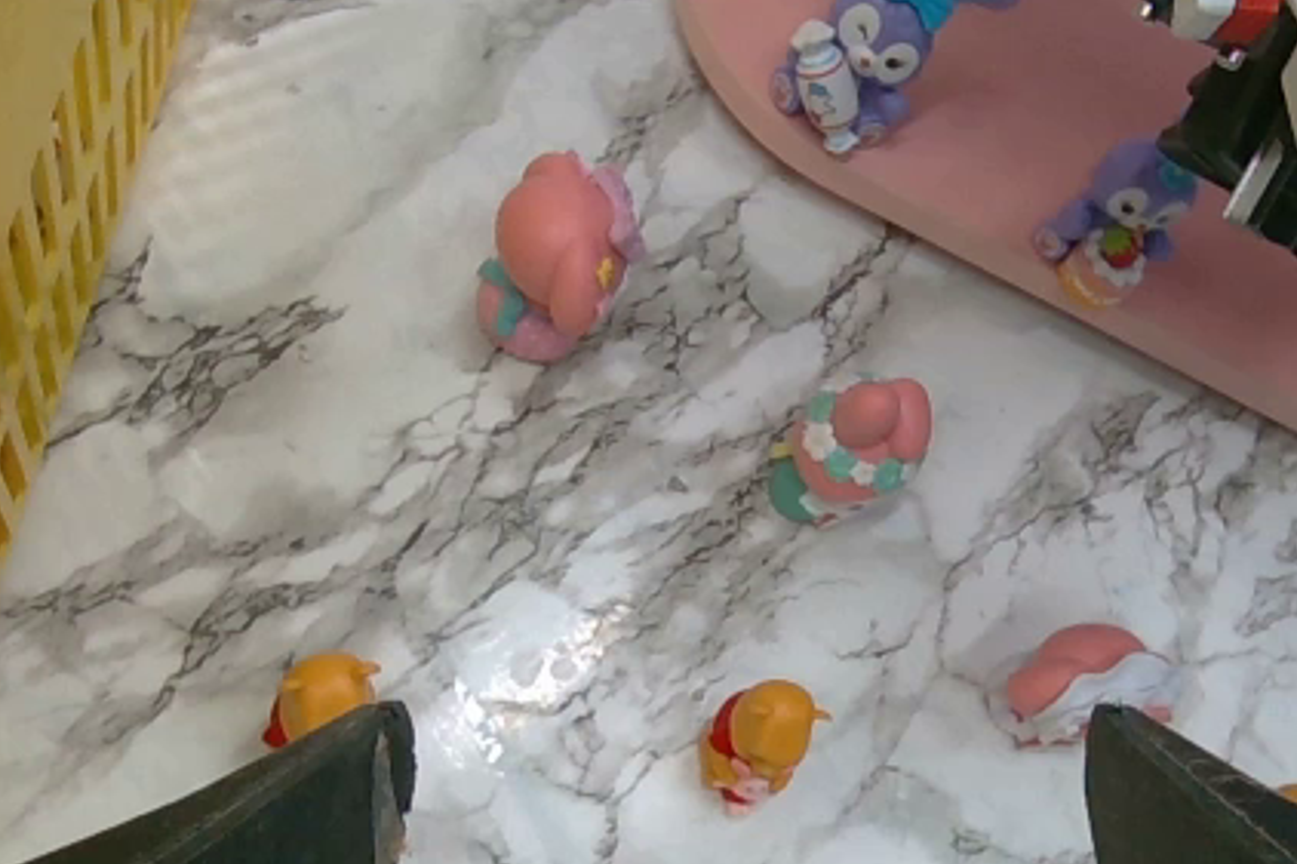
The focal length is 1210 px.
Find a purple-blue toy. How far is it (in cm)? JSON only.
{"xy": [886, 16], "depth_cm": 38.6}
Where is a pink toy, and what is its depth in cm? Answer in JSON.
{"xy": [563, 229], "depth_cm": 34.9}
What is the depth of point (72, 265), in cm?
29.7
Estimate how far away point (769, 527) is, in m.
0.405
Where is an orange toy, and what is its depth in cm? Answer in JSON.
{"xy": [757, 739], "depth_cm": 33.9}
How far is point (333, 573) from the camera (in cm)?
35.0
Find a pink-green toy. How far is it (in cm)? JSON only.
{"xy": [852, 453], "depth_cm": 36.4}
